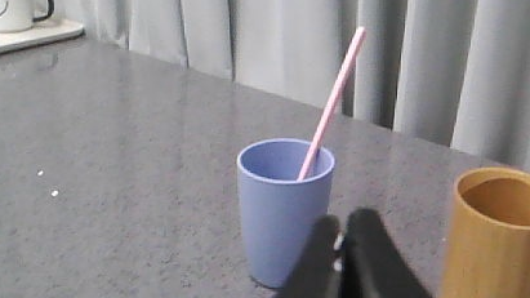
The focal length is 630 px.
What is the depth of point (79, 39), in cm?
112.8
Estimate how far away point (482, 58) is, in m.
0.76
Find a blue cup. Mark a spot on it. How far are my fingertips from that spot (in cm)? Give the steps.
Where the fingertips would meet: pixel (357, 261), depth: about 11.7 cm
Blue cup: pixel (281, 205), depth: about 48.5 cm
Ahead = object depth - fingertip depth = 48.5 - 11.7 = 36.8 cm
Right of the fingertips: about -4.9 cm
Down from the fingertips: about 5.9 cm
Distance = sqrt(ahead^2 + right^2 + down^2) = sqrt(36.8^2 + (-4.9)^2 + 5.9^2) = 37.6 cm
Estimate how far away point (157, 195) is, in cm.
64.7
